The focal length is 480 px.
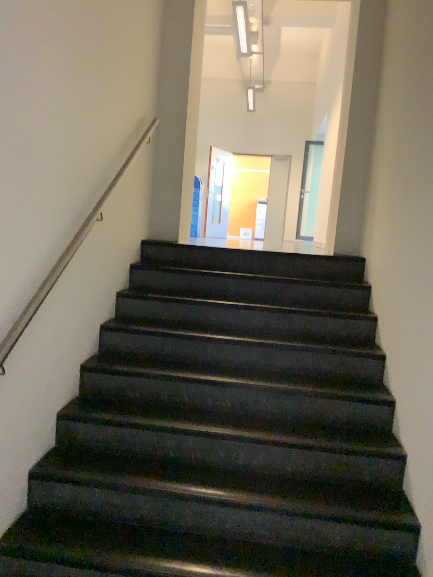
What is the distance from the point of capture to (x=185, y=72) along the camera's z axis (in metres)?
3.76

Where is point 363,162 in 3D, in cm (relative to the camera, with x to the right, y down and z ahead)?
(113, -92, 366)

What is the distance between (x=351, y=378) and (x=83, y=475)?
1.47 metres

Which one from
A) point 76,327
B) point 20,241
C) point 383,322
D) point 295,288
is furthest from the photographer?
point 295,288

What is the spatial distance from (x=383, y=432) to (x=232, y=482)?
782 millimetres

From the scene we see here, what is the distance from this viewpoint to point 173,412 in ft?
8.13

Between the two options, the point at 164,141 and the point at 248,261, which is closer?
the point at 248,261

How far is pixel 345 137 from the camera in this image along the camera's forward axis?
378 centimetres

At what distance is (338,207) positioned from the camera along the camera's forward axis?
3920mm

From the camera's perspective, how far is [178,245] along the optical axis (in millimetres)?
3656

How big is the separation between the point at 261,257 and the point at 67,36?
6.40ft

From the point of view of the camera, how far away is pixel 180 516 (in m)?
2.04

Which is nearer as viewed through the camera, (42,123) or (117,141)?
(42,123)

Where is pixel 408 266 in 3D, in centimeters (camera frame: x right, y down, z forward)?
(97, -8, 243)

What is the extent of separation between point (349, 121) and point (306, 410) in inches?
92.6

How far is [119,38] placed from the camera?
2.73m

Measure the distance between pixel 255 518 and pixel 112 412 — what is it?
2.85 ft

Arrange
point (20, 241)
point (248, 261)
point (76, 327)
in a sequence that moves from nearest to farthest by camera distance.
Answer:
point (20, 241)
point (76, 327)
point (248, 261)

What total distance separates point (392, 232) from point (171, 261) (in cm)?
156

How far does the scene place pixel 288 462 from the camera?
2242 millimetres

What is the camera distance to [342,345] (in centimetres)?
287

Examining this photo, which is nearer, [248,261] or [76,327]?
[76,327]

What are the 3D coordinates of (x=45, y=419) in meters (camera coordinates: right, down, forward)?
(-0.78, 0.63, 2.19)
